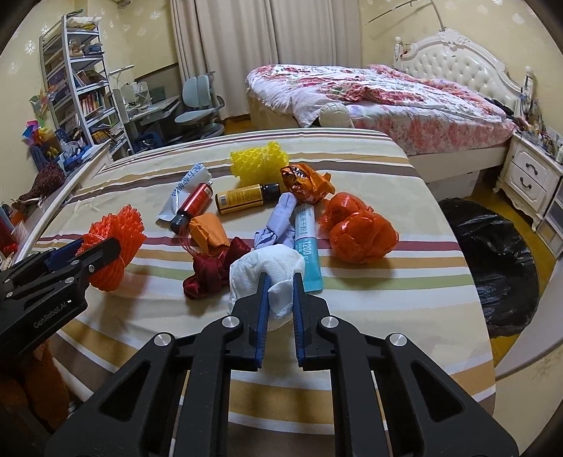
Of the orange bag wad near (x=359, y=235) and the white tissue wad near (x=262, y=272), which one is farther from the camera? orange bag wad
Could you estimate how far point (x=233, y=85) is from the camera, in inches? 90.6
distance from the white tissue wad near (x=262, y=272) to the orange bag wad near (x=359, y=235), in inches? 3.1
How far is point (x=429, y=132) from me, looking through this camera, in inches? 27.3
Point (x=374, y=51) or point (x=167, y=349), which one's closer? point (x=167, y=349)
Find out if point (x=408, y=250) is farther than 4 in from the camera
(yes/no) Yes
Tell me the distance from the viewpoint to point (x=151, y=114). I need it in inches. 62.2
How far away from the viewer does point (x=134, y=86) sit, in inches? 62.1
